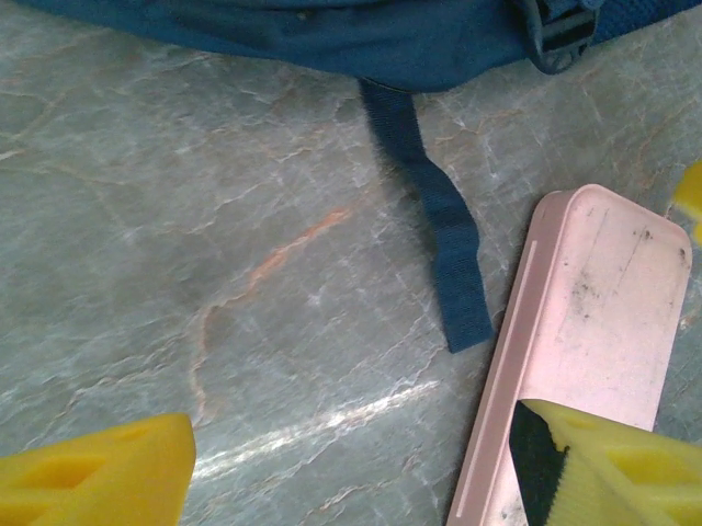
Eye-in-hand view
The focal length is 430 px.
[request] What distance lies between the dark webbing strap at 439,236 and the tips of the gripper?
[reply] approx. 116 mm
